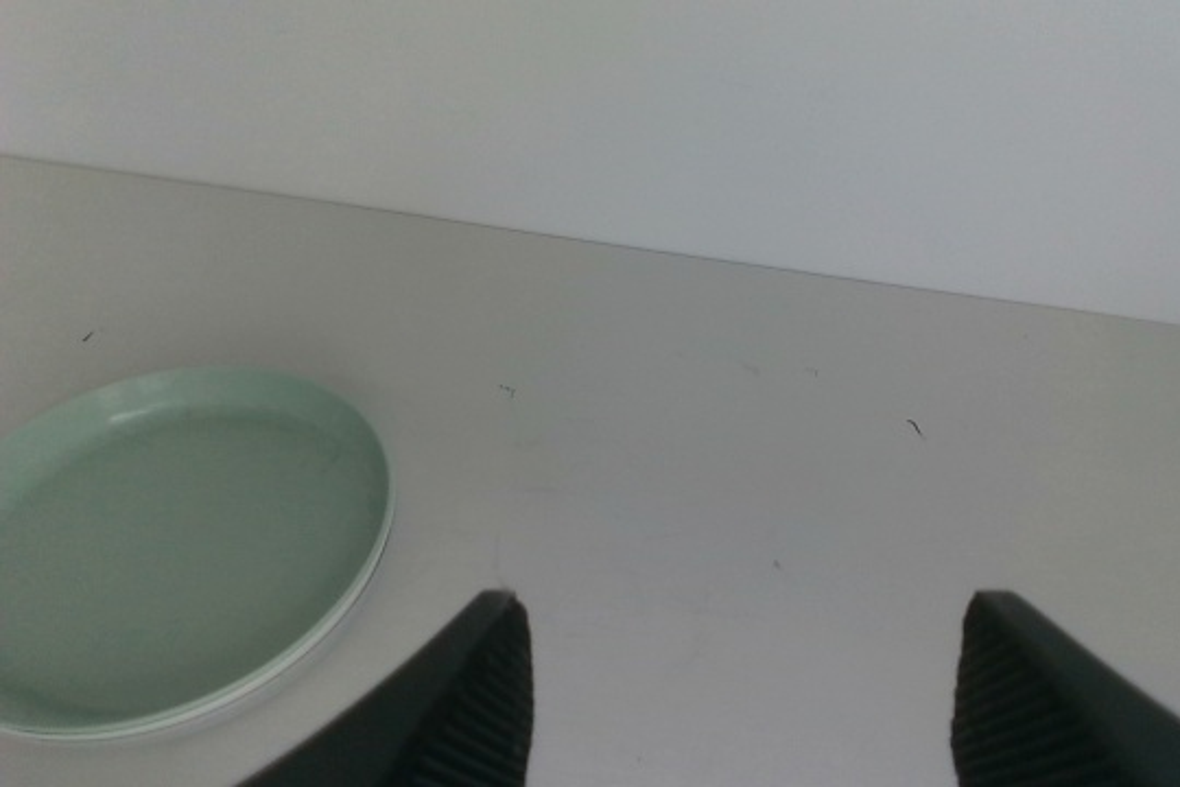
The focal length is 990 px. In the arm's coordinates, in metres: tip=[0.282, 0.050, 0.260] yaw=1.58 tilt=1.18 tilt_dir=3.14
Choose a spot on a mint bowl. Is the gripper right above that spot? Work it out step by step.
Mint bowl: at (178, 536)
Spot straight below the gripper: below the picture
Gap right in the picture ~ -0.232 m
Gap up in the picture ~ 0.213 m
Picture right, in the arm's axes = (cos(yaw), sin(yaw)) = (cos(1.58), sin(1.58)) = (-0.009, 1.000)
Picture up, in the arm's axes = (-sin(yaw), cos(yaw)) = (-1.000, -0.009)
Move = gap right * picture right + gap up * picture up = -0.232 * (-0.009, 1.000) + 0.213 * (-1.000, -0.009) = (-0.211, -0.234) m
New position = tip + move = (0.282, 0.050) + (-0.211, -0.234) = (0.071, -0.184) m
Length of the move = sqrt((-0.211)**2 + (-0.234)**2) = 0.315 m
Lined up (within 0.02 m)? 0.315 >= 0.02, so no
